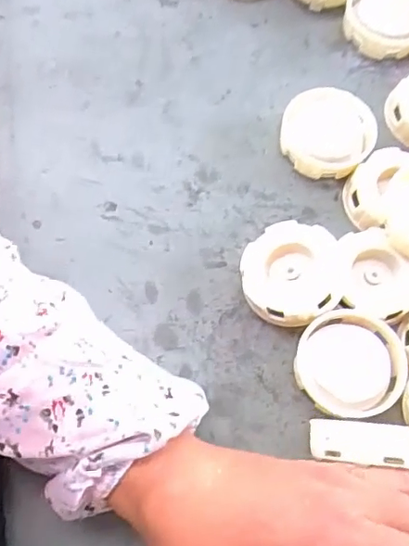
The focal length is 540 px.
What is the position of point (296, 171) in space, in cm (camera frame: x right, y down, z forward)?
(6.4, -7.1, 38.6)

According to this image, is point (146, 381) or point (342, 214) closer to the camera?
point (146, 381)

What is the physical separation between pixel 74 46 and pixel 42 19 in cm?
3.3

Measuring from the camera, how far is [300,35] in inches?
17.63

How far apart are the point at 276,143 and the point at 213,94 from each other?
0.06 m

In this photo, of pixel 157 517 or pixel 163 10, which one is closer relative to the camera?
pixel 157 517

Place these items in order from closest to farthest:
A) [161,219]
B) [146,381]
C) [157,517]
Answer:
1. [157,517]
2. [146,381]
3. [161,219]

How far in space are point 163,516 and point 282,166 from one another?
256 millimetres

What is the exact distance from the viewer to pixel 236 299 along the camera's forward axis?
34.7 centimetres

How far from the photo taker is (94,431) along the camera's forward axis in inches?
9.23

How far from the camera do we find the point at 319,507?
0.724 ft

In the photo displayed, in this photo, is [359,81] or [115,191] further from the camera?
[359,81]

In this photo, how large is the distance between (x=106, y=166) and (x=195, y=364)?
0.497 ft

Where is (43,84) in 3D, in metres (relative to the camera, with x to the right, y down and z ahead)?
(-0.117, -0.135, 0.397)

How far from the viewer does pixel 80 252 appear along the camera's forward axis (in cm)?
34.8

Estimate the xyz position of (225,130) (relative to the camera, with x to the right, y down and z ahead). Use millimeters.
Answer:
(15, -103, 402)

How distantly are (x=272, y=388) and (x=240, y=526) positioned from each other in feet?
0.39

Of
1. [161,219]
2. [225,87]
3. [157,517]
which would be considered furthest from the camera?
[225,87]

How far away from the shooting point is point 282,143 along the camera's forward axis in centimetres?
38.7

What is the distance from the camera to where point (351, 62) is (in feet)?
1.45

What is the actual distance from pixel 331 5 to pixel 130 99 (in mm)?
181

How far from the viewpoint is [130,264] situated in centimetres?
34.9

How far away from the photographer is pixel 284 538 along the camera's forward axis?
214 mm
